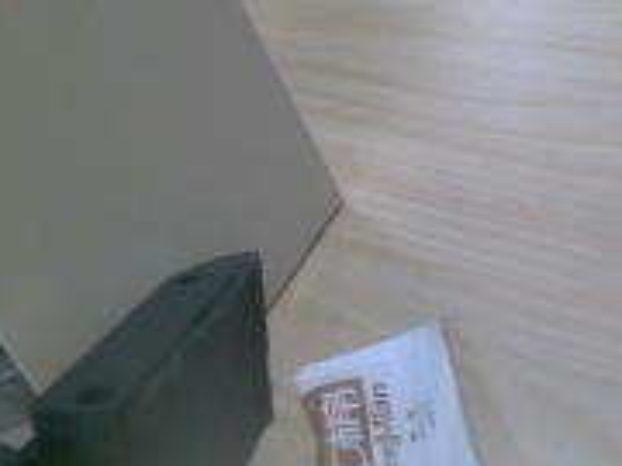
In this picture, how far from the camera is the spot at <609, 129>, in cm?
25.5 centimetres
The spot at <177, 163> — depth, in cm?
22.1 centimetres
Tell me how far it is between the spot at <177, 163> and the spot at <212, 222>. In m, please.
0.022 metres
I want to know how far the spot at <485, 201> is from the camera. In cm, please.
25.8 centimetres
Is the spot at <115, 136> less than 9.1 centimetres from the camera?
no
